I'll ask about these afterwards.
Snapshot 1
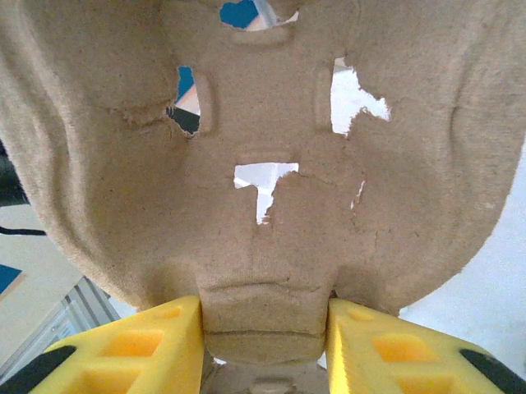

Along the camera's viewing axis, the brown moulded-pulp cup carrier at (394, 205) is 9 cm out.
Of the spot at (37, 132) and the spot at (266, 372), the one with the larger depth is the spot at (266, 372).
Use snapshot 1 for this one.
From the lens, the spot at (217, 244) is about 9 cm away.
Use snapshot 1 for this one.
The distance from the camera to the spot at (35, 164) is 7 cm.
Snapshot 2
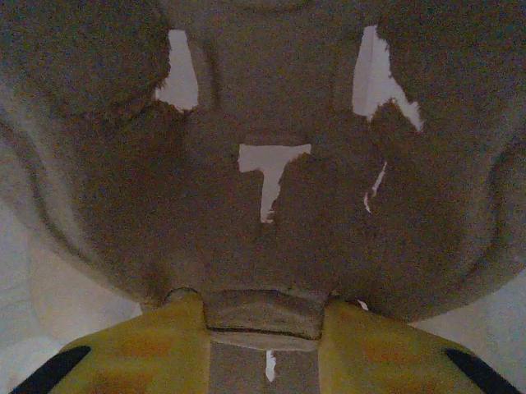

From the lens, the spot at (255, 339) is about 9 cm away.
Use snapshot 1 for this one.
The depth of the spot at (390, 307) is 9 cm.
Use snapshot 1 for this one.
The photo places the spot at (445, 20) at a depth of 6 cm.
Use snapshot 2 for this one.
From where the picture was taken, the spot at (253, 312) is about 8 cm away.
